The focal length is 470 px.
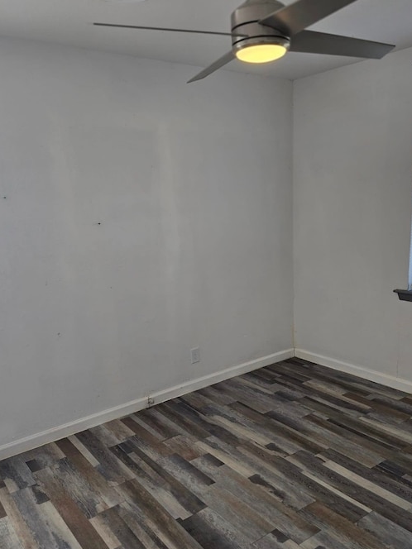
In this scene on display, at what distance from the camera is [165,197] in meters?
3.46

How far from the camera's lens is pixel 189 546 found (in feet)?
6.82

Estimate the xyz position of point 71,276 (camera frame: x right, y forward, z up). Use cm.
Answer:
(-88, 310, -2)

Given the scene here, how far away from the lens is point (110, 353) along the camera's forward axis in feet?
10.9

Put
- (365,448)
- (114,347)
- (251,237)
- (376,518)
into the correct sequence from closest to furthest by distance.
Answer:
(376,518), (365,448), (114,347), (251,237)

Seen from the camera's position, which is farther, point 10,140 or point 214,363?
point 214,363

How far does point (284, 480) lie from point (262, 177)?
2.47m

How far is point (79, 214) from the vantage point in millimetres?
3096

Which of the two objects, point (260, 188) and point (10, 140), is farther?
point (260, 188)

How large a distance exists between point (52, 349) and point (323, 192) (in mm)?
2506

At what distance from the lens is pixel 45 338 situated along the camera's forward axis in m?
3.03

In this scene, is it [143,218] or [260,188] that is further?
[260,188]

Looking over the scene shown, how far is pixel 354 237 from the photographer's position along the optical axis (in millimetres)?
3774

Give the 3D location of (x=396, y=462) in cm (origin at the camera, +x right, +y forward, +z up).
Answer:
(112, 262, -110)

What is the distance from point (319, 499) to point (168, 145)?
99.3 inches

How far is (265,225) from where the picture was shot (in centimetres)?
408

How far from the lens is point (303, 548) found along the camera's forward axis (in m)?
2.02

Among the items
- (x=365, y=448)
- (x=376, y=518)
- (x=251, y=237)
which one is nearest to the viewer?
(x=376, y=518)

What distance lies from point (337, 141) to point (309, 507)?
2.79m

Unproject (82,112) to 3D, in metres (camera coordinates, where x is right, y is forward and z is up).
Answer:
(-0.78, 3.05, 1.03)

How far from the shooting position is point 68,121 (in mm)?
2999

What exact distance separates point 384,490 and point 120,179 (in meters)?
2.51

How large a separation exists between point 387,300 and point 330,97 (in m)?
1.70
